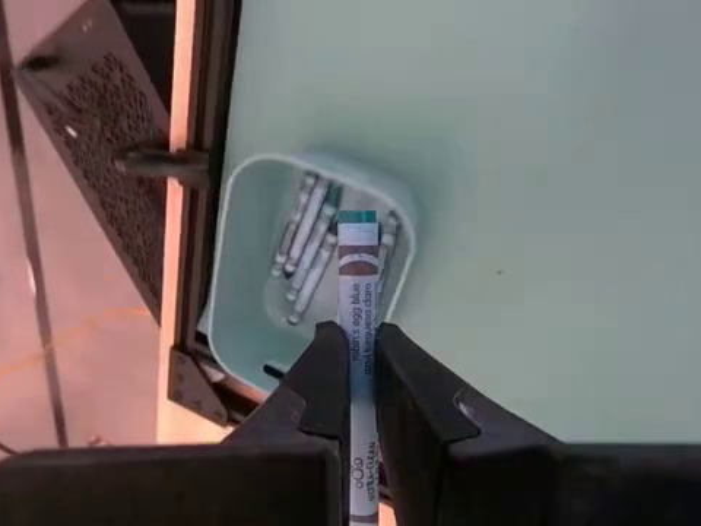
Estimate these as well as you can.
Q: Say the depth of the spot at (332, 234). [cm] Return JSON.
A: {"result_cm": 30.0}
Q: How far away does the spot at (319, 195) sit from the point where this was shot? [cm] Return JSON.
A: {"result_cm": 29.3}
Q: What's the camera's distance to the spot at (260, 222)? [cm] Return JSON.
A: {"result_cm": 30.5}
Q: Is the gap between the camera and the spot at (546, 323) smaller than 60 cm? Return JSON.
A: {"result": true}
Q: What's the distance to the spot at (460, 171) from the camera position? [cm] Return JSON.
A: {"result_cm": 25.8}
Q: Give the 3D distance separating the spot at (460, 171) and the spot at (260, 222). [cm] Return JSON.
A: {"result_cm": 12.8}
